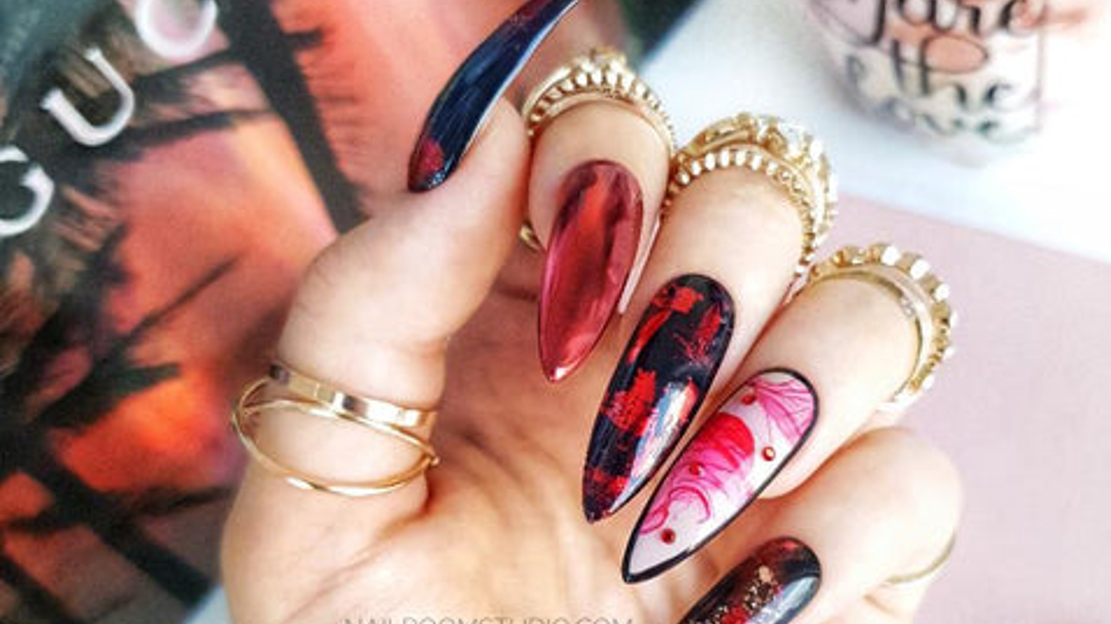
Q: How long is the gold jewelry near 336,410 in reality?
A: 0.02 m
